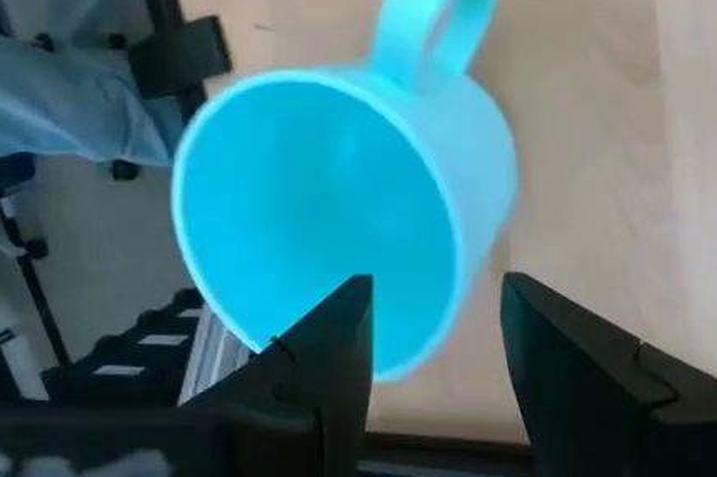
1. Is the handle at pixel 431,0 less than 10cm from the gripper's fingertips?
yep
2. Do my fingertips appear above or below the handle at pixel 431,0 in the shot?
below
